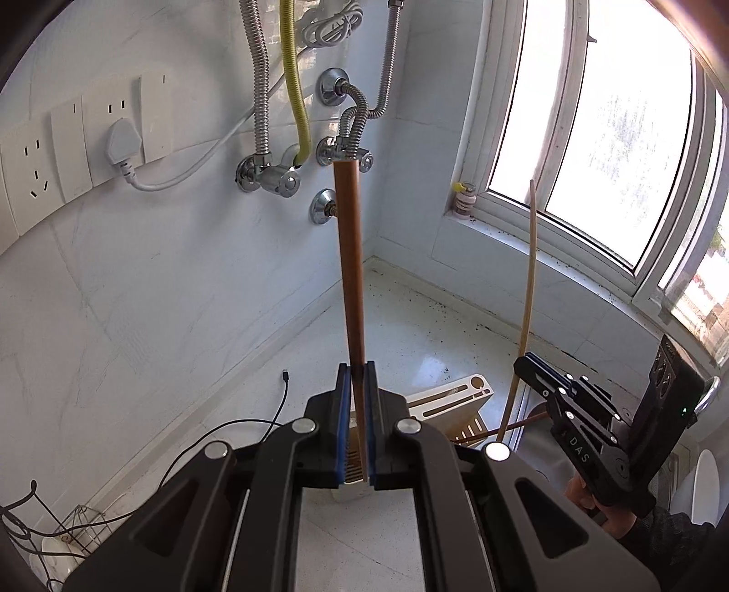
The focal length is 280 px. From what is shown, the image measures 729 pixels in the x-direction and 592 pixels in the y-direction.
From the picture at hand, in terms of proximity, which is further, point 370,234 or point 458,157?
point 370,234

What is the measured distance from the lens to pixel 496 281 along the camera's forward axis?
0.566 meters

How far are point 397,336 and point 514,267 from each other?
289 mm

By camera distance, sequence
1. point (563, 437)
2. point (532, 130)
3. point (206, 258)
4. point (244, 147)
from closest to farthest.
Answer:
point (563, 437)
point (244, 147)
point (206, 258)
point (532, 130)

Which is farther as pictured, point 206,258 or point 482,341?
point 482,341

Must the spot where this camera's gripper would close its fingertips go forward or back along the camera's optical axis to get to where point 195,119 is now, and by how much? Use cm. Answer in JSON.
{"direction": "forward", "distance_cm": 5.7}

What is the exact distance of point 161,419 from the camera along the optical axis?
0.323 metres

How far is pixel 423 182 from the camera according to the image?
535 millimetres

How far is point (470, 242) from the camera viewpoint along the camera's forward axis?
55.2 cm

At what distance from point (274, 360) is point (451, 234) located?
0.444 meters

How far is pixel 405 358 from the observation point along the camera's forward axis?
539 mm

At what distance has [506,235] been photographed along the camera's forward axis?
21.22 inches

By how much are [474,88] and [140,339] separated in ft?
2.183

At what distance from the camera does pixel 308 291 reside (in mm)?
540

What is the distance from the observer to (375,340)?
565 millimetres

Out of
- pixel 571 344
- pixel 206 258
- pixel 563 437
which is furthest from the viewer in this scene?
pixel 571 344

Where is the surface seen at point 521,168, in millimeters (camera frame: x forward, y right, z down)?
(485, 349, -298)

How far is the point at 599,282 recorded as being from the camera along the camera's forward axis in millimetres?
450

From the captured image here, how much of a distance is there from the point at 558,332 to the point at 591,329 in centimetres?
8.5

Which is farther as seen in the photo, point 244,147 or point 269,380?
point 269,380

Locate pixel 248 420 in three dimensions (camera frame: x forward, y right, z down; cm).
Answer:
(40.1, -18.0, 18.6)

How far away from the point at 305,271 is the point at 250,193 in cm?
20.6

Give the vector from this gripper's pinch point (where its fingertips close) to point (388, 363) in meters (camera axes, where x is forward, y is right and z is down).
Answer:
(0.397, 0.054, 0.077)

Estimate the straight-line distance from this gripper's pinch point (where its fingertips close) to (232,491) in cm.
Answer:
8.2

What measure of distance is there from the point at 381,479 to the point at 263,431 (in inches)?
15.95

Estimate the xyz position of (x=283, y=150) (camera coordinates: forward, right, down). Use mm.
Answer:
(300, -95, -190)

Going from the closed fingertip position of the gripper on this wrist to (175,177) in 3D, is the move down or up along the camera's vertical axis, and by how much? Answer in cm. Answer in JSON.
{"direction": "up", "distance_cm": 16.2}
